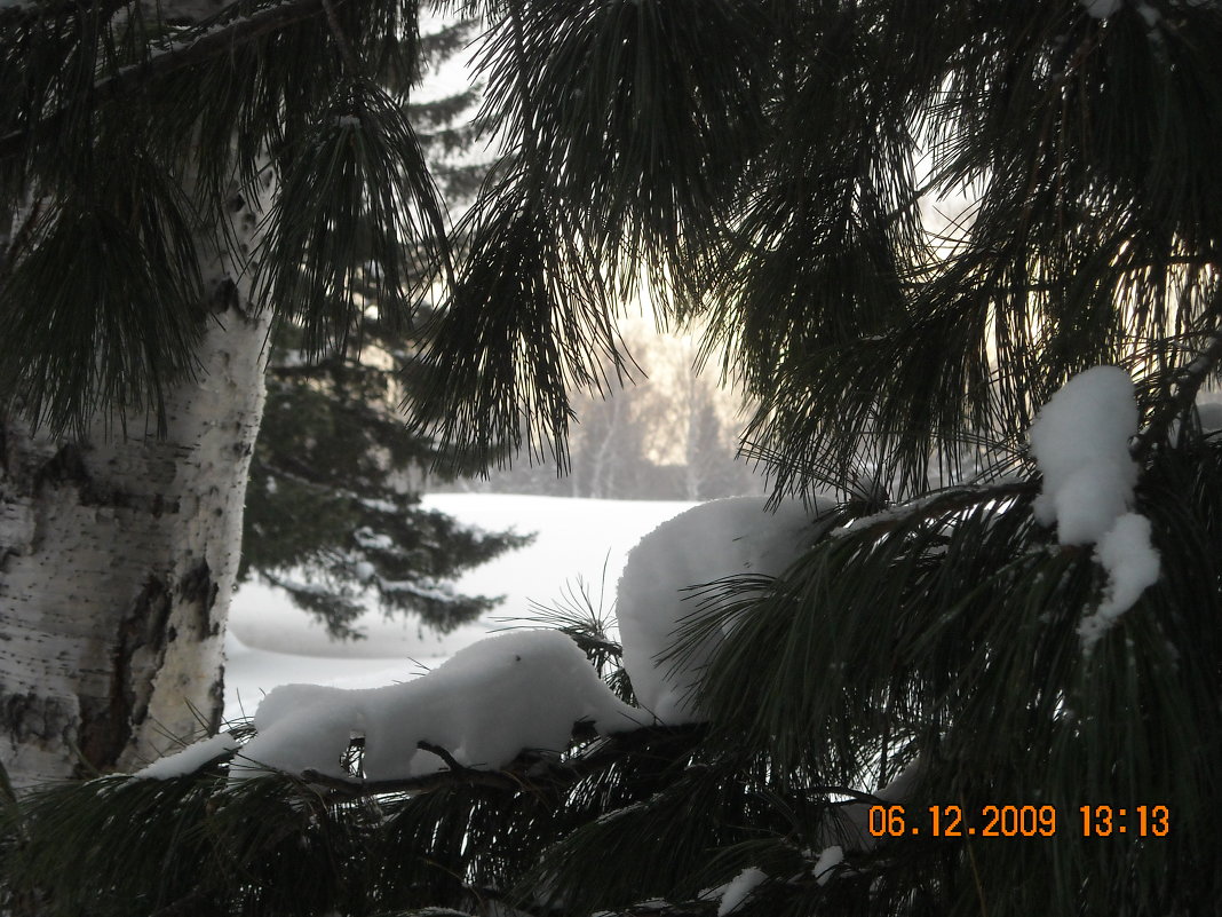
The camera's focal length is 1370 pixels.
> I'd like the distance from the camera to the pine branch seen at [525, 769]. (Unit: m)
1.22
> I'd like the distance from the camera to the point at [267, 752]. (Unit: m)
1.13
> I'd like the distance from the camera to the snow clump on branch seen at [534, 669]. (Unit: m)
1.26
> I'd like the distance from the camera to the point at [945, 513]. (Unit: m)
0.96
